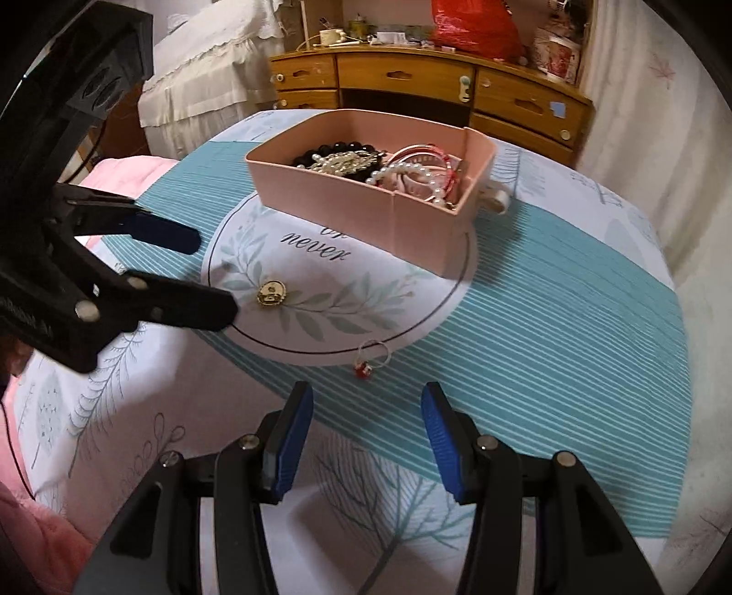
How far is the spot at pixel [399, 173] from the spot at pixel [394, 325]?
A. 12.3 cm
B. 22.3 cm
A
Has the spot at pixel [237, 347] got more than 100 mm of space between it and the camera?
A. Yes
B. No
A
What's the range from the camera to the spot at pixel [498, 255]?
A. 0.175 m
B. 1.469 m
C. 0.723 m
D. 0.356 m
A
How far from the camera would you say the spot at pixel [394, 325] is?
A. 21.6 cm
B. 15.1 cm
B
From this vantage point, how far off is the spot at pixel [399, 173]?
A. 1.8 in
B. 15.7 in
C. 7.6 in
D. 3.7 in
C
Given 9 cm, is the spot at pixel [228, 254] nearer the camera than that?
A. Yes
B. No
B
